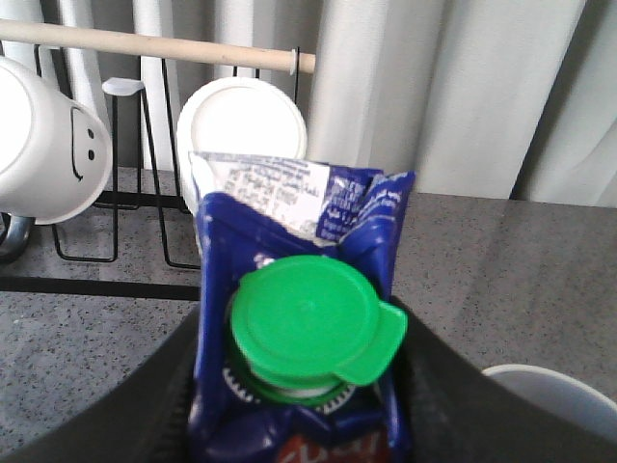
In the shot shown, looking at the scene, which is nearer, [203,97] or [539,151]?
[203,97]

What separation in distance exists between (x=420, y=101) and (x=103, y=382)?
0.384 m

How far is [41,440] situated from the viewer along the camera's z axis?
6.4cm

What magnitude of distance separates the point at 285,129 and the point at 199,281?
159 millimetres

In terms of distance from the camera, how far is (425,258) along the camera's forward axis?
0.461 meters

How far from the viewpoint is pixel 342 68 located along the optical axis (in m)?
0.471

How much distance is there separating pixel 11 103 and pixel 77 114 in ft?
0.115

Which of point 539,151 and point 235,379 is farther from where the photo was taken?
point 539,151

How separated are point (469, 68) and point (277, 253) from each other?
44.5 centimetres

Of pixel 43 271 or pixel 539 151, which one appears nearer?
pixel 43 271

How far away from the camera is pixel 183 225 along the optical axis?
43.5 cm

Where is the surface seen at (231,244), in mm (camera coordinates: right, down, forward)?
(-15, 7, 94)

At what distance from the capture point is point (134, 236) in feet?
1.351

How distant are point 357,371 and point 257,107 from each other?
0.713 feet

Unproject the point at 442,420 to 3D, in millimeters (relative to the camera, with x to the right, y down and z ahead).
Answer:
(20, 31, 71)

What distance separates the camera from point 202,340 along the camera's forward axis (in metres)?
0.086

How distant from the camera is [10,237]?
315 mm

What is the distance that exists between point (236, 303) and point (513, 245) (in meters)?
0.461

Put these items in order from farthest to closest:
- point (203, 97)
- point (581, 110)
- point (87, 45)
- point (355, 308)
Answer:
1. point (581, 110)
2. point (87, 45)
3. point (203, 97)
4. point (355, 308)

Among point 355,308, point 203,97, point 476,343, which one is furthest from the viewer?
point 476,343

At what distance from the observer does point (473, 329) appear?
380 millimetres

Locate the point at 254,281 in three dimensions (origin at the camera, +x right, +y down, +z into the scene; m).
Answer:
(-0.010, 0.013, 0.089)

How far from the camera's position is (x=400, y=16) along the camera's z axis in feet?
1.428
